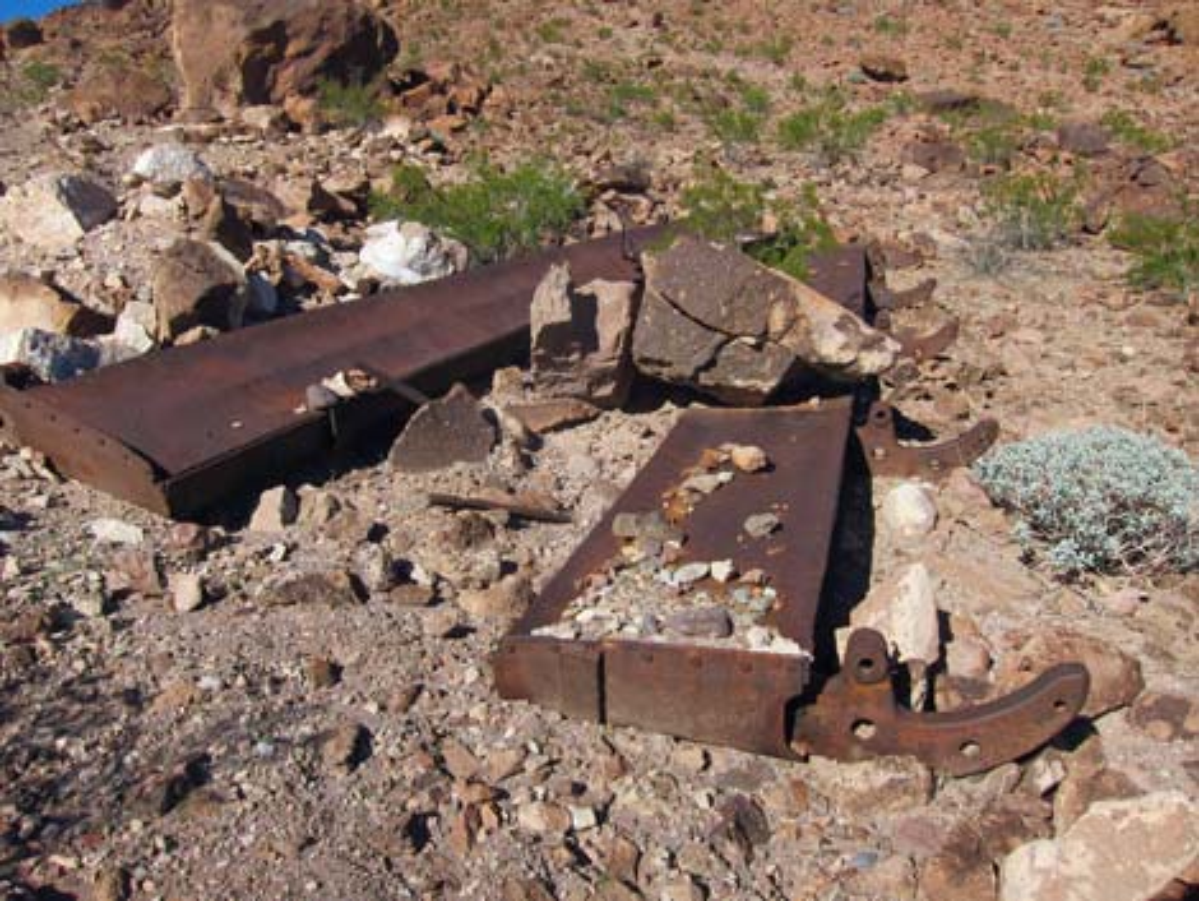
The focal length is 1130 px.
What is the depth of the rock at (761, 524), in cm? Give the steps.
Opposite edges: (743, 528), (781, 522)
Actual span ≈ 10.7 cm
Span in the image = √((781 - 743)² + (528 - 522)²) = 38 px
Distance = focal length × actual span / span in the image = 1130 × 10.7 / 38 = 318.2 cm
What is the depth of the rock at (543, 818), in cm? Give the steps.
Opposite edges: (516, 814), (570, 823)
Actual span ≈ 11.4 cm
Span in the image = √((570 - 516)² + (823 - 814)²) = 55 px
Distance = focal length × actual span / span in the image = 1130 × 11.4 / 55 = 234.2 cm
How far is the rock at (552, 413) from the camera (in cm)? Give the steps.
Opposite edges: (515, 419), (600, 409)
Actual span ≈ 32.7 cm
Span in the image = √((600 - 515)² + (419 - 409)²) = 86 px
Distance = focal length × actual span / span in the image = 1130 × 32.7 / 86 = 429.7 cm
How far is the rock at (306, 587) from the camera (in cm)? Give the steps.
Opposite edges: (262, 596), (358, 585)
Actual span ≈ 26.4 cm
Span in the image = √((358 - 262)² + (596 - 585)²) = 97 px
Distance = focal length × actual span / span in the image = 1130 × 26.4 / 97 = 307.5 cm
